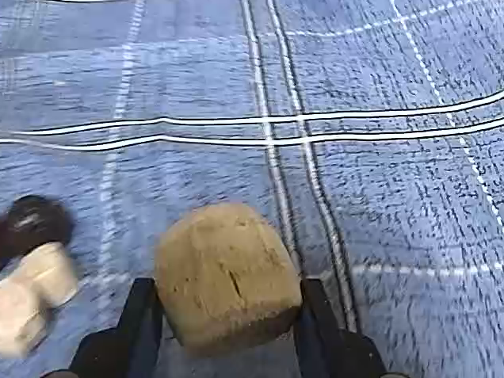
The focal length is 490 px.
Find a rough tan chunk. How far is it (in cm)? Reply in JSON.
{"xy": [227, 287], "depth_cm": 10.4}
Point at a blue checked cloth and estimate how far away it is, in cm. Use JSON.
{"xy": [429, 165], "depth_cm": 19.3}
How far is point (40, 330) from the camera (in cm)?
14.9
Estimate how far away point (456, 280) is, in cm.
15.5
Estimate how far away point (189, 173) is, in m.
0.20
